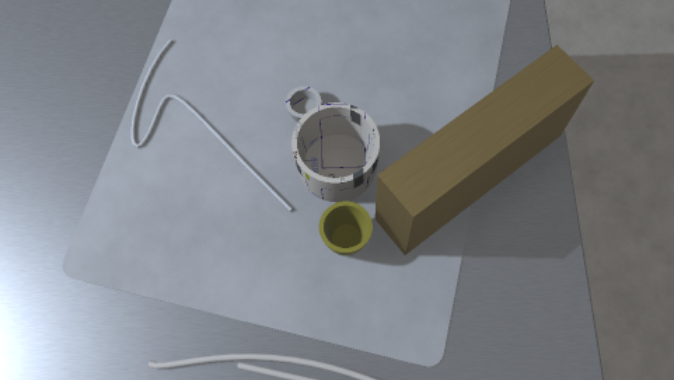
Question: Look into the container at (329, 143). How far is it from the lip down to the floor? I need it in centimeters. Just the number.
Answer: 5.3

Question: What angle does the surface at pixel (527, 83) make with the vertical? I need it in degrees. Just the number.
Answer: 90

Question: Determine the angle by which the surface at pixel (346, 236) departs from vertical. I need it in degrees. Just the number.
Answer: 90

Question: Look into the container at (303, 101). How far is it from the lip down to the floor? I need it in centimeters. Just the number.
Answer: 1.3

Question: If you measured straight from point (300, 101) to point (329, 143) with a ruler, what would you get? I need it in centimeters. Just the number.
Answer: 5.4

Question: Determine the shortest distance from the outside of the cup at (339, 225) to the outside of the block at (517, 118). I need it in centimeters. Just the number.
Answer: 1.0

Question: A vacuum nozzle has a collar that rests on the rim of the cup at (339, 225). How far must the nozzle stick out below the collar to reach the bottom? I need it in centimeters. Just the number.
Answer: 3.4

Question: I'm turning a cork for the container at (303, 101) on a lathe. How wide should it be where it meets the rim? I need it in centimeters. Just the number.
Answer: 2.6

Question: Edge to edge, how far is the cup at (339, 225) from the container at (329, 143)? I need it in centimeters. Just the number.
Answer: 1.2

